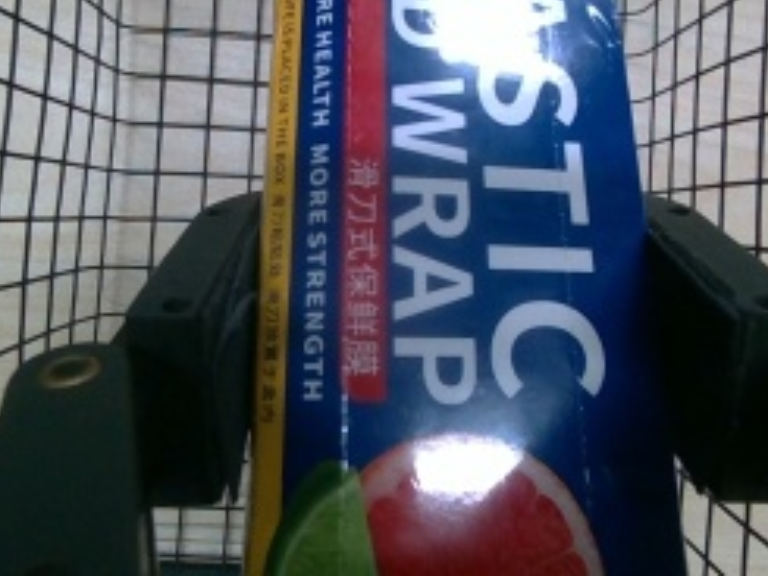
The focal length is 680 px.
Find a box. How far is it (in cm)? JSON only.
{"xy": [462, 455], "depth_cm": 6.7}
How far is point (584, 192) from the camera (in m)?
0.079
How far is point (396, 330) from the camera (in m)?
0.070
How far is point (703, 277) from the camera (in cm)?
7.4
